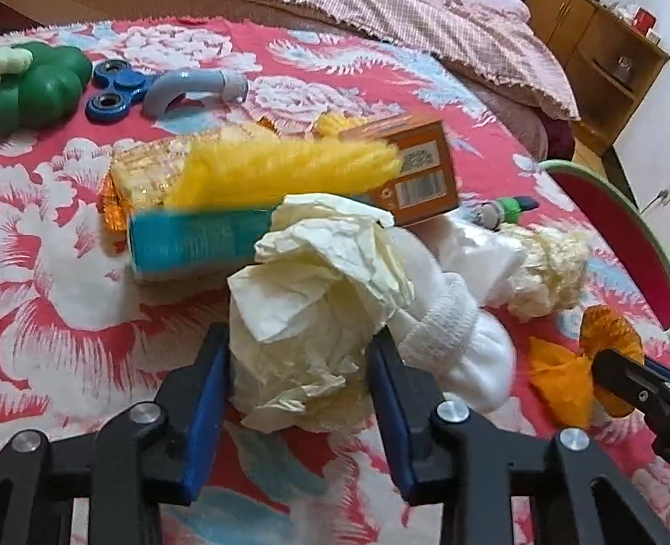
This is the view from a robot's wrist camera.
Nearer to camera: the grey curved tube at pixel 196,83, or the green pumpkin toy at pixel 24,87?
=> The green pumpkin toy is nearer.
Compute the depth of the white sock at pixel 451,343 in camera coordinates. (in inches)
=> Depth: 5.7 inches.
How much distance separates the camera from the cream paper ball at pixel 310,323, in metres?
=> It's roughly 0.107 metres from the lens.
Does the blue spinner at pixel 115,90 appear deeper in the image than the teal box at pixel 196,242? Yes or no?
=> yes
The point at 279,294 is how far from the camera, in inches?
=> I'd say 4.2 inches.
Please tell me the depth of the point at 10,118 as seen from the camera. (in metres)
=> The depth is 0.168 metres.
